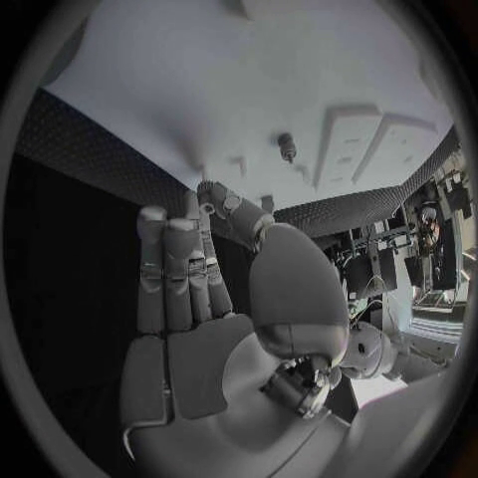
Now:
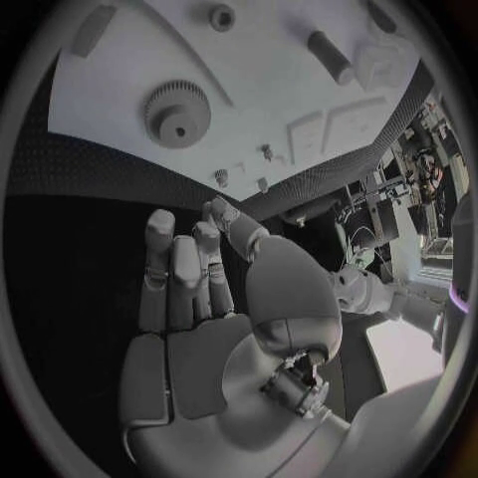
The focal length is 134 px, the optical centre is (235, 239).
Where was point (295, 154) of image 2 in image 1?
[323, 168]
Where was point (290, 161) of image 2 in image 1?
[312, 180]
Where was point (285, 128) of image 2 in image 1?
[323, 117]
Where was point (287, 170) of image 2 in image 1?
[304, 193]
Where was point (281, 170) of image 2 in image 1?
[297, 191]
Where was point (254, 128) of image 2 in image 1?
[274, 90]
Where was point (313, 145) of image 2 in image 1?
[349, 163]
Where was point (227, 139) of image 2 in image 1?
[221, 98]
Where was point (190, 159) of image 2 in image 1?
[156, 127]
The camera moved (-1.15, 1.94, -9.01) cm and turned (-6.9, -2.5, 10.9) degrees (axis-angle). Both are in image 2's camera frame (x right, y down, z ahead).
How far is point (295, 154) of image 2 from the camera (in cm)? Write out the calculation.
Same point in image 1: (323, 168)
Lens distortion: too large to triangulate
Depth ≈ 20.8 cm
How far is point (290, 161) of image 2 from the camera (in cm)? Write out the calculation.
Same point in image 1: (312, 180)
Lens distortion: too large to triangulate
Depth ≈ 24.0 cm
